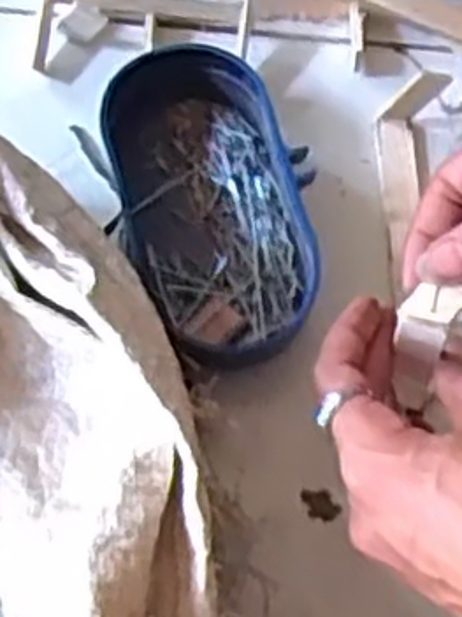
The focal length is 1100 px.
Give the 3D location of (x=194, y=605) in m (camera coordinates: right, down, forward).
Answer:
(-0.013, 0.099, 0.389)

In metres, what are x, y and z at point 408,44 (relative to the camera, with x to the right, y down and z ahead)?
(0.096, -0.142, 0.583)

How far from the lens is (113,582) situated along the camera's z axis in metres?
0.38

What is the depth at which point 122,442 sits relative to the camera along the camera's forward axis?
15.79 inches

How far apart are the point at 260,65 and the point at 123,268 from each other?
0.558 ft

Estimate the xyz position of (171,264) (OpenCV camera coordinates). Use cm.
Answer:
(-2.9, -2.2, 53.6)

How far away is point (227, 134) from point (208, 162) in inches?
0.70

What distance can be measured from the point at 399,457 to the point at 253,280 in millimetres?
174

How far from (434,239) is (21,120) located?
25.0cm

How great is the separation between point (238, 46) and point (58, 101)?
10.0 centimetres

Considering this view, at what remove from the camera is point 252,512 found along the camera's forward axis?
0.50 metres

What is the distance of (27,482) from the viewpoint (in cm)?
40.4

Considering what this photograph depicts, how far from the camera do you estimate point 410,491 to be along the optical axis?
37.2 cm

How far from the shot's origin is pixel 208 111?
1.844 ft

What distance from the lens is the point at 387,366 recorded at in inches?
17.62

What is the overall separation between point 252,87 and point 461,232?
166 millimetres

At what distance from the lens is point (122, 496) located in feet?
1.26

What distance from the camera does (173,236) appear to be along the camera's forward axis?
542 millimetres
